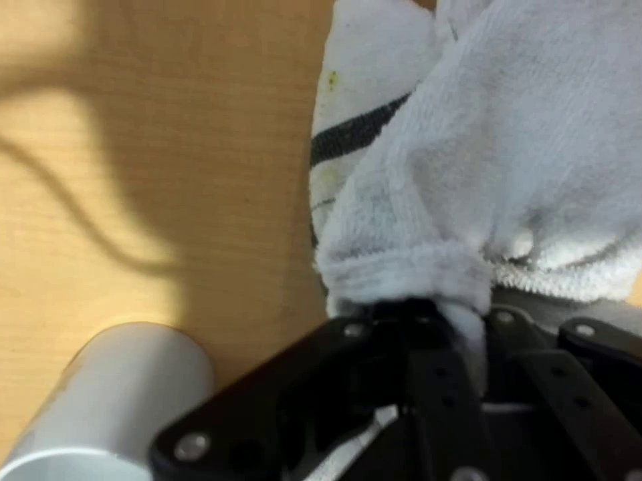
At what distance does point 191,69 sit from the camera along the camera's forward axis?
0.21 meters

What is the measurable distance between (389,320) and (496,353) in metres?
0.03

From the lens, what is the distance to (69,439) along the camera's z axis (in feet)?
0.62

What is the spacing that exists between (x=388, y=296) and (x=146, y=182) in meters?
0.15

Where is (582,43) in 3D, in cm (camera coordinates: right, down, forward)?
(6.9, -5.2, 12.7)

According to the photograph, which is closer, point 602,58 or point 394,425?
point 394,425

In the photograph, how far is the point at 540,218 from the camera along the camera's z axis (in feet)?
0.44

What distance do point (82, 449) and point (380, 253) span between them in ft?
0.46

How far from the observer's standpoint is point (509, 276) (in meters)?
0.14

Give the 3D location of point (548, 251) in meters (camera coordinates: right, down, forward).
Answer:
(0.064, 0.003, 0.135)

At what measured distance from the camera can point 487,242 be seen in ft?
0.46

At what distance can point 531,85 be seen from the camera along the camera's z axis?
0.431ft

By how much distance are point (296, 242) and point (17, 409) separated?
0.19 metres

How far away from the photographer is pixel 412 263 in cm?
12.7

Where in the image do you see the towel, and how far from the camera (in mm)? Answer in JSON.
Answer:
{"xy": [554, 127], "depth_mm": 131}

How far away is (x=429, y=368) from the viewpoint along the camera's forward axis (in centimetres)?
9.7

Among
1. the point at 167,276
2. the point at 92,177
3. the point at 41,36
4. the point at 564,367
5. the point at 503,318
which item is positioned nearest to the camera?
the point at 564,367
